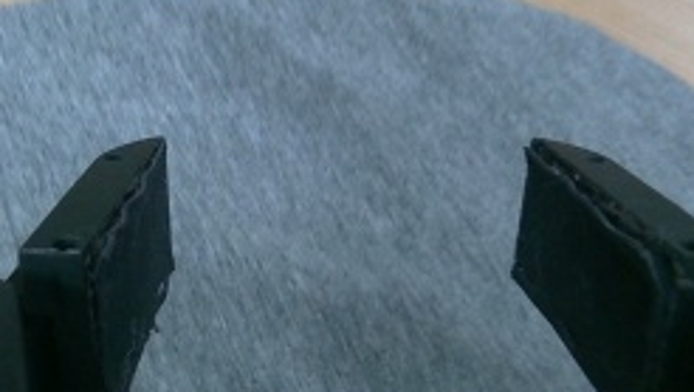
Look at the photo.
Depth estimate for the point at [136, 255], please. In inches, please. Use a full sentence. The distance between the lens and the point at [136, 255] is 3.2 in.
Depth estimate for the grey hat at pixel [331, 111], please. In inches, please. Use a full sentence. The distance between the lens and the grey hat at pixel [331, 111] is 6.1 in.
Depth estimate for the point at [354, 49], please. In inches, please. Use a full sentence. The distance between the lens and the point at [354, 49] is 6.4 in.
Depth estimate for the point at [317, 15], please. In inches, please. Use a full sentence. The distance between the lens and the point at [317, 15] is 6.5 in.
Depth estimate for the point at [464, 52], please. In inches, please. Use a full sentence. The distance between the lens and the point at [464, 52] is 6.7 in.
Depth estimate for the point at [644, 322], please. In inches, please. Use a full sentence. The distance between the lens and the point at [644, 322] is 2.9 in.
Does the point at [684, 15] sit beyond the 10 in mark from the camera? no
